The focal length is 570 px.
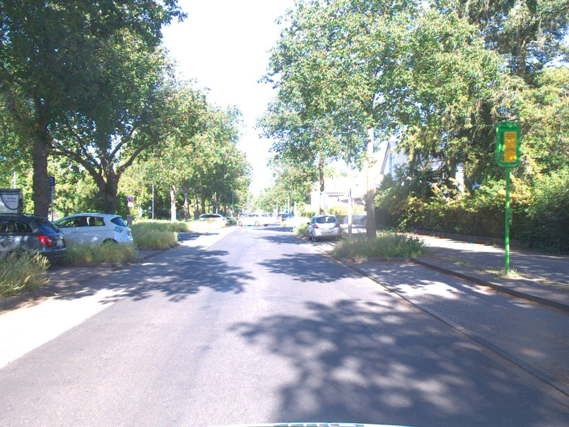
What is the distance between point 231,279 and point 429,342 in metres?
6.83

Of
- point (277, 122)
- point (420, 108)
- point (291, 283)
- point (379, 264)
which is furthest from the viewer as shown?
point (277, 122)

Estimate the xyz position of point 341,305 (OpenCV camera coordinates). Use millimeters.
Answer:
(995, 1516, 9952)

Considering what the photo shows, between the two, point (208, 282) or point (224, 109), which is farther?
point (224, 109)

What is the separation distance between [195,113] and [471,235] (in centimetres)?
1479

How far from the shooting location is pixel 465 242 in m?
24.7

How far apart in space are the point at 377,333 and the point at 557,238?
520 inches

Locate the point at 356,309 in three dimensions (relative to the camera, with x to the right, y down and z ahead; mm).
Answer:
(1215, 1533, 9626)

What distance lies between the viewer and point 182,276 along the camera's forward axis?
1433cm

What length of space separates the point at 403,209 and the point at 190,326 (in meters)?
31.8

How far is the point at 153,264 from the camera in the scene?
717 inches

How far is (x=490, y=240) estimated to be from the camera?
2381cm

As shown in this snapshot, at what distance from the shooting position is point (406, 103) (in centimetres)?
2079

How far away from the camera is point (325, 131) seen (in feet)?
124

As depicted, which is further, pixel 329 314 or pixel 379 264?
pixel 379 264

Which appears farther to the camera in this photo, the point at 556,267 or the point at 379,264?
the point at 379,264

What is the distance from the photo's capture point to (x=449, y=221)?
1193 inches

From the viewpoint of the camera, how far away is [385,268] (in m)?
16.8

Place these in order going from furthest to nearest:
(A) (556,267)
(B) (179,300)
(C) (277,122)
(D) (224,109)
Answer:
(D) (224,109)
(C) (277,122)
(A) (556,267)
(B) (179,300)

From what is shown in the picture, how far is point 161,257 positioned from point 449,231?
15997 millimetres

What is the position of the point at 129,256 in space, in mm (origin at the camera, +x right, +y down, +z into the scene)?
(-5171, 1385, 19283)

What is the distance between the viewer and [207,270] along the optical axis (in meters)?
15.9

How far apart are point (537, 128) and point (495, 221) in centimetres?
398
